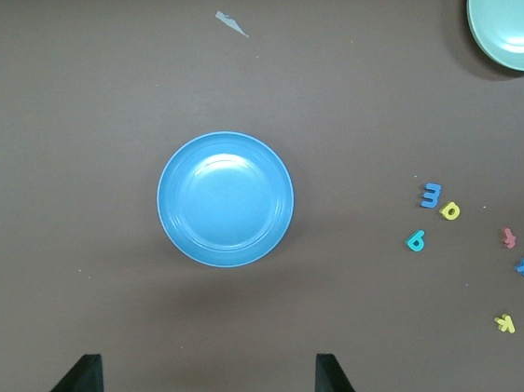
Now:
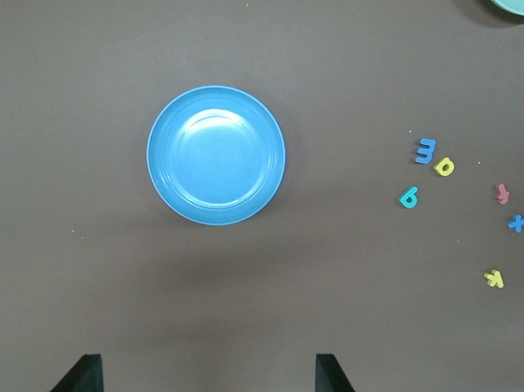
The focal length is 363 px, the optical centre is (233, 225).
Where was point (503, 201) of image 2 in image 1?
[510, 245]
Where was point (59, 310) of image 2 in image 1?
[62, 351]
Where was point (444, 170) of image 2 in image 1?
[450, 214]
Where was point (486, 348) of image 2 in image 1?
out of view
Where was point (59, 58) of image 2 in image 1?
[75, 104]
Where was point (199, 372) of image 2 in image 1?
out of view
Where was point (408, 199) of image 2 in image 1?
[415, 243]
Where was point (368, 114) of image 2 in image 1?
[374, 159]
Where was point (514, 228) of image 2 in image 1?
[522, 272]
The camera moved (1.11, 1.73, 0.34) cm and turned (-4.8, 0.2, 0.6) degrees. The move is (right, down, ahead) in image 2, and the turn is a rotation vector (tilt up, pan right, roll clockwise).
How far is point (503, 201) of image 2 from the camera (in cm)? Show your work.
Match in image 1: (510, 245)
Lens distortion: small
Without the rotation = (510, 245) rotated by (4.8, -0.2, -0.6) degrees = (508, 212)
Parallax in y = 212 - 201 = 11 px
Pixels from centre = 212 - 225 = -13 px
Depth = (focal length * move down - pixels from centre * move ahead) / parallax = (363 * 1.73 - (-13) * 0.34) / 11 = (627.99 - (-4.42)) / 11 = 632.41 / 11 = 57.5 cm
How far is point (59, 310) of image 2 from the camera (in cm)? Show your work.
Match in image 1: (62, 351)
Lens distortion: small
Without the rotation = (62, 351) rotated by (4.8, -0.2, -0.6) degrees = (66, 320)
Parallax in y = 320 - 310 = 10 px
Pixels from centre = 320 - 225 = 95 px
Depth = (focal length * move down - pixels from centre * move ahead) / parallax = (363 * 1.73 - 95 * 0.34) / 10 = (627.99 - 32.3) / 10 = 595.69 / 10 = 59.6 cm
